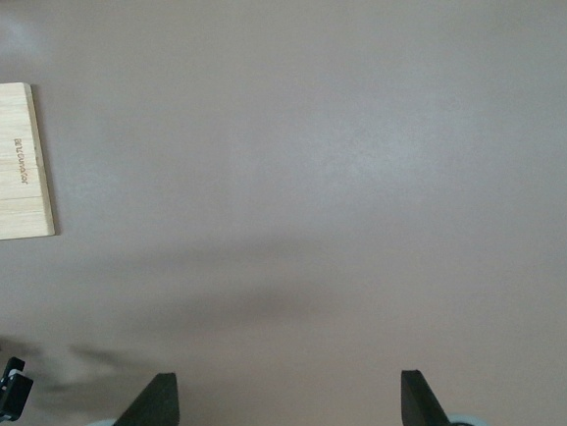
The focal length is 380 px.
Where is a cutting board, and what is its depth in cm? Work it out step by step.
Pixel: (25, 162)
Endpoints: (27, 83), (27, 237)
Apparent size = 237 - 83 = 154 px
True size ~ 23.7 cm
Distance from the camera = focal length * true size / apparent size = 380 * 23.7 / 154 = 58.5 cm
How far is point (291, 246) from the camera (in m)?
0.624
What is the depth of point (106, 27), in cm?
57.9
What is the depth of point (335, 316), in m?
0.639
